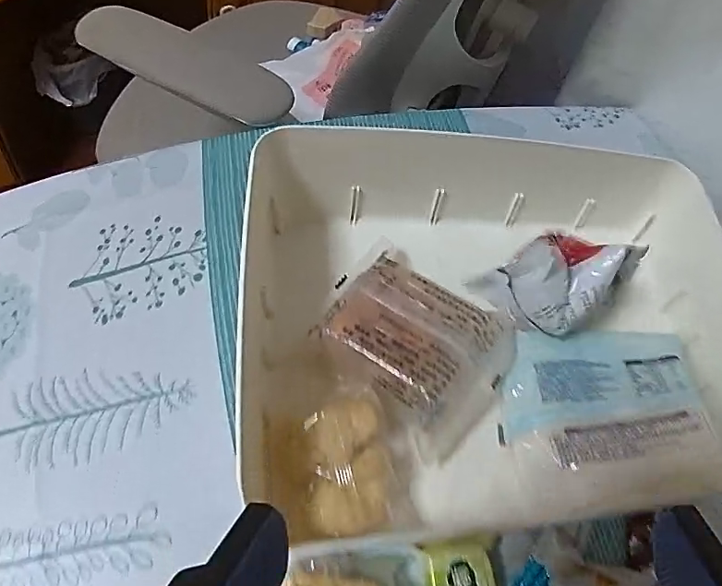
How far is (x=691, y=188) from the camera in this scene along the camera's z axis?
0.370 metres

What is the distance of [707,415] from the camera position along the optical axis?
311 mm

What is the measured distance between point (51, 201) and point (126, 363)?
17.2 centimetres

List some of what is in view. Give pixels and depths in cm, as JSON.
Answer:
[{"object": "table", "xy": [100, 330], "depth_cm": 36.3}, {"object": "white tray", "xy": [709, 257], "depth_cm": 35.2}]

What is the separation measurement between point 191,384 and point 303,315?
0.086m

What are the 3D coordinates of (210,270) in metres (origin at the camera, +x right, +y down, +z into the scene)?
(-0.106, -0.017, 0.393)

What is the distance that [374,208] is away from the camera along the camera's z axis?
41.1 cm

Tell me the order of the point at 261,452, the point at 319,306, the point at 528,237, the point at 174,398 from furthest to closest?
the point at 528,237, the point at 319,306, the point at 174,398, the point at 261,452

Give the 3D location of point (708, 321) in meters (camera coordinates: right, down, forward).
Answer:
(0.244, 0.015, 0.350)

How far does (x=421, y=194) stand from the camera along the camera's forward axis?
1.323ft

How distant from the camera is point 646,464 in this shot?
29.7 cm

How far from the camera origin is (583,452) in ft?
1.008

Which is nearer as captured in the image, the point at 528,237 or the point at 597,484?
the point at 597,484

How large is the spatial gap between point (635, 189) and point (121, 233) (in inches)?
15.42

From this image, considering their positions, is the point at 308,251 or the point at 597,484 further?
the point at 308,251

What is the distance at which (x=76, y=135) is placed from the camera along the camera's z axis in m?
1.349

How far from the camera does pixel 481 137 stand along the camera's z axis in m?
0.358

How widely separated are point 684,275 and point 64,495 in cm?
45.7
